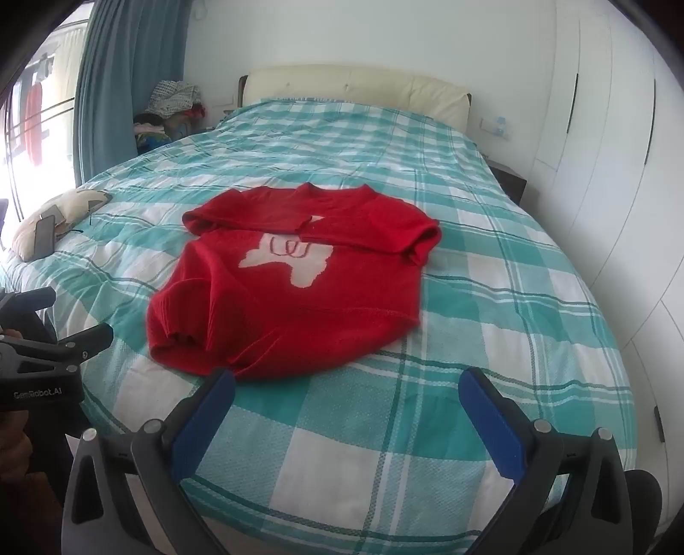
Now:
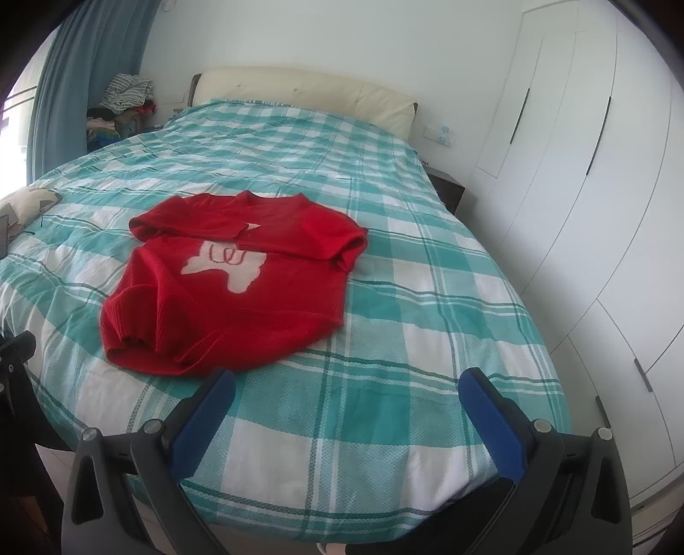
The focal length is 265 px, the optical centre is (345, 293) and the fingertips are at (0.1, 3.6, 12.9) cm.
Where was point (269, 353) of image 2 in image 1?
[337, 355]
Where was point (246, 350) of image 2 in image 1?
[310, 351]
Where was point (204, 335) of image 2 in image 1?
[262, 334]
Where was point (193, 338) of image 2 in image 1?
[250, 337]
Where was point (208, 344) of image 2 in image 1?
[267, 344]
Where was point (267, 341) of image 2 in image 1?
[334, 341]
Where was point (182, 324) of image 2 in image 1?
[238, 321]
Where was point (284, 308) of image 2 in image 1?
[353, 305]
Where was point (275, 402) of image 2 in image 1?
[340, 410]
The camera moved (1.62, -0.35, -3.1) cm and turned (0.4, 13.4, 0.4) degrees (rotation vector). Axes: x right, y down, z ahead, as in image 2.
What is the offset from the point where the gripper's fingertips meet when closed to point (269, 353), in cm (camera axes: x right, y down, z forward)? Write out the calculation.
Match in image 1: (337, 355)
Lens distortion: small
With the camera's turn undone = (337, 355) rotated by (-0.4, -13.4, -0.4) degrees = (274, 359)
Disparity in y = 359 - 353 = 6 px, too small to triangulate
Depth ≈ 25.1 cm
Right of the camera ≈ -7.5 cm
Down from the camera ≈ 6.0 cm
From the fingertips = (right, down, depth) - fingertips = (-7.5, 6.0, 25.1) - (0.1, 3.6, 12.9) = (-7.6, 2.4, 12.2) cm
Would the fingertips close on that exact spot? no
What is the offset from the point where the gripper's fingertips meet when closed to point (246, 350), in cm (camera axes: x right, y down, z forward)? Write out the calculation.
Match in image 1: (310, 351)
Lens distortion: small
With the camera's turn undone = (310, 351) rotated by (-0.4, -13.4, -0.4) degrees = (244, 357)
Disparity in y = 357 - 350 = 7 px, too small to triangulate
Depth ≈ 24.2 cm
Right of the camera ≈ -9.6 cm
Down from the camera ≈ 5.6 cm
From the fingertips = (right, down, depth) - fingertips = (-9.6, 5.6, 24.2) - (0.1, 3.6, 12.9) = (-9.7, 2.0, 11.3) cm
Would the fingertips close on that exact spot? no
